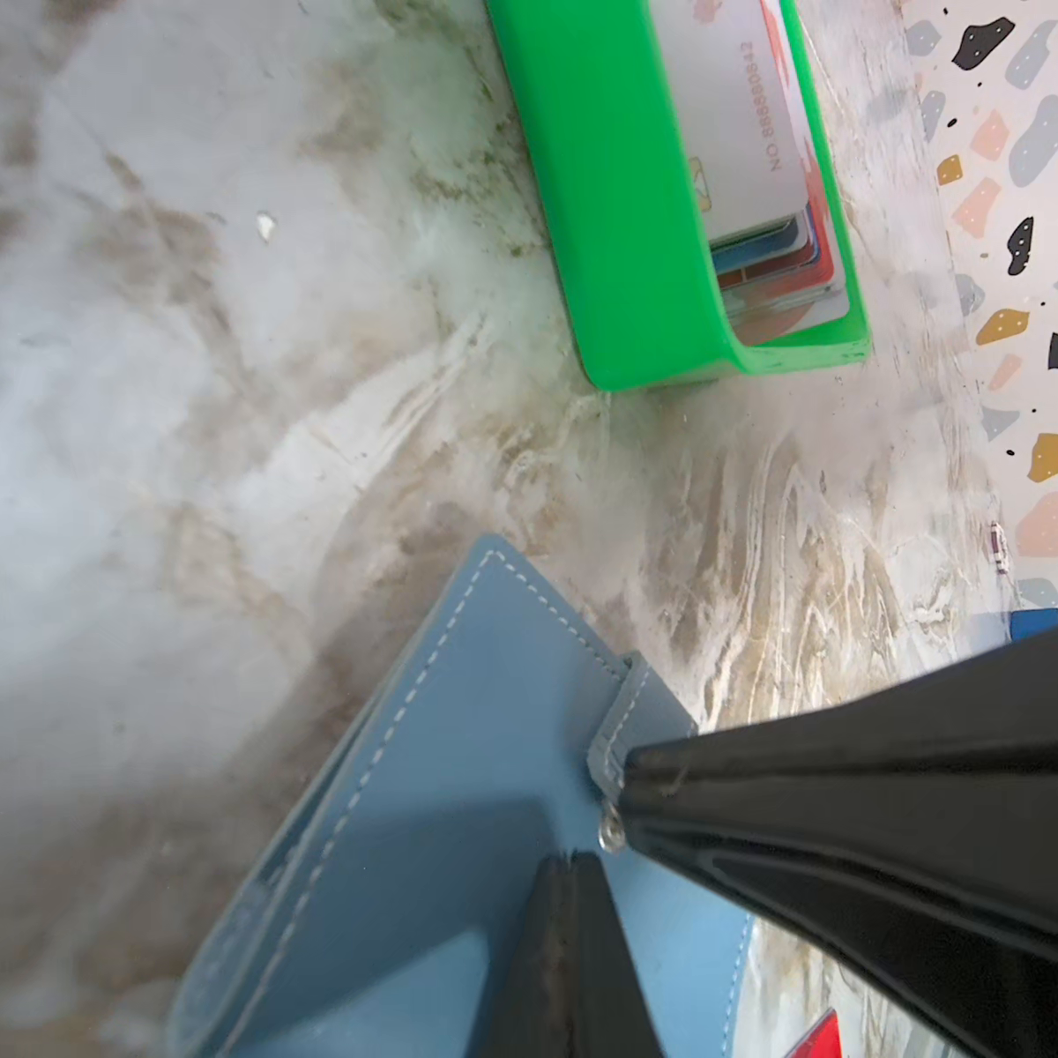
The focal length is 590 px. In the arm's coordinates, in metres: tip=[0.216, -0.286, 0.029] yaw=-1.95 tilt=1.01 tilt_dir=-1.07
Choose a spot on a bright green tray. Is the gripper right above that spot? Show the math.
Bright green tray: pixel (581, 53)
Going straight down, the gripper lands at: (498, 866)
Offset right in the picture ≈ -0.008 m (measured in the arm's xy plane; from this camera angle, the point appears right of the landing spot)
Offset up in the picture ≈ 0.143 m
Picture right, in the arm's axes = (cos(yaw), sin(yaw)) = (cos(-1.95), sin(-1.95)) = (-0.370, -0.929)
Picture up, in the arm's axes = (-sin(yaw), cos(yaw)) = (0.929, -0.370)
Move = offset right × picture right + offset up × picture up = -0.008 × (-0.370, -0.929) + 0.143 × (0.929, -0.370) = (0.136, -0.045) m
New position = tip + move = (0.216, -0.286) + (0.136, -0.045) = (0.352, -0.331) m
Distance to move = √(0.136² + (-0.045)²) = 0.143 m
Lined up (within 0.02 m)? 0.143 ≥ 0.02, so no
